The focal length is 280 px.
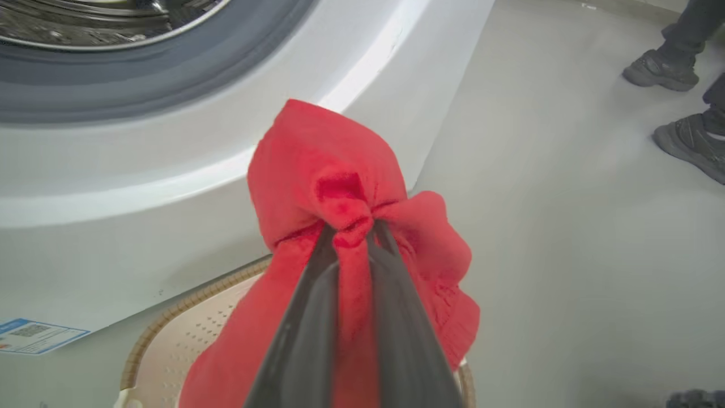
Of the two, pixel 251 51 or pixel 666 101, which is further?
pixel 666 101

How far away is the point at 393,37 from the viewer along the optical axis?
24.5 cm

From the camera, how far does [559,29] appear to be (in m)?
1.008

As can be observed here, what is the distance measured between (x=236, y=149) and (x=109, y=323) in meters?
0.324

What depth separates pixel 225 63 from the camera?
8.06 inches

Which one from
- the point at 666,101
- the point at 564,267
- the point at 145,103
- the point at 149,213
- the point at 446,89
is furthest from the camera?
the point at 666,101

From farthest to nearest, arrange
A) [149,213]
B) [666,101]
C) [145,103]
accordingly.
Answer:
[666,101] > [149,213] > [145,103]

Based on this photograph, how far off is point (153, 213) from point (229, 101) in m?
0.128

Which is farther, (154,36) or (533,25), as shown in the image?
(533,25)

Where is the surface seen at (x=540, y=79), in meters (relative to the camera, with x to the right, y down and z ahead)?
(0.532, -0.353, 0.815)

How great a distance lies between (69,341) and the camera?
13.87 inches

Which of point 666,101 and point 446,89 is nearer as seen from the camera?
point 446,89

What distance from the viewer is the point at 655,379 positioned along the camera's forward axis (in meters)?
0.400

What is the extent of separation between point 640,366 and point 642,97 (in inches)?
32.04

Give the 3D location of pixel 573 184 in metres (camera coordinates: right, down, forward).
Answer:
(0.463, -0.029, 0.598)

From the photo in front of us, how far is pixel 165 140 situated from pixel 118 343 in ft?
1.142

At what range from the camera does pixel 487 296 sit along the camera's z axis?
0.459 m

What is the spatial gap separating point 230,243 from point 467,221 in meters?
0.410

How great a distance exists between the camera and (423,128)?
378 millimetres

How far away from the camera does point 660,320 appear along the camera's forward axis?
17.67 inches

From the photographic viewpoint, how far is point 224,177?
27.2 centimetres

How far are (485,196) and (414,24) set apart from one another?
417 mm

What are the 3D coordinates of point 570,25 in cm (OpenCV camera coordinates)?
(80.7, -66.2, 103.4)
